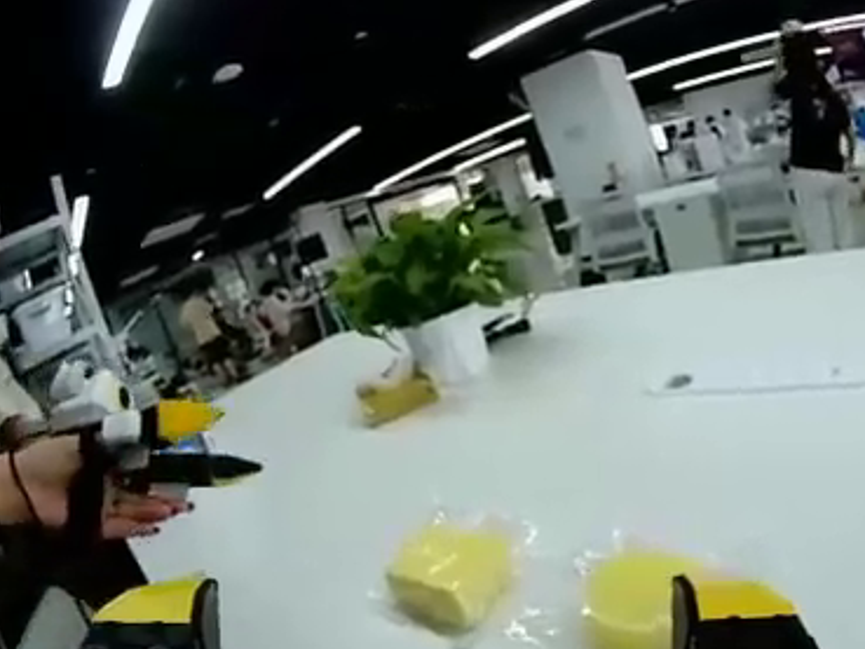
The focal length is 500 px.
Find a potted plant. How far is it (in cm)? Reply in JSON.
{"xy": [423, 279], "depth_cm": 80.8}
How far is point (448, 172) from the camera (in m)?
5.448
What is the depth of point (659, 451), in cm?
47.4
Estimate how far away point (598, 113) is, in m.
4.950
